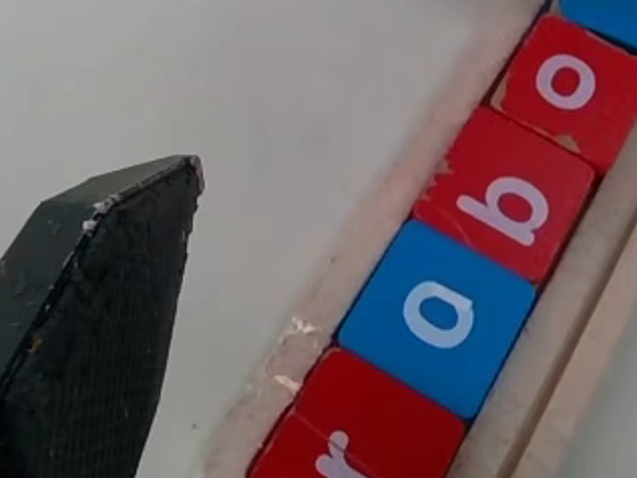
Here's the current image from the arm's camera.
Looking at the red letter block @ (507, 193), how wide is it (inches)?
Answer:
around 1.2 in
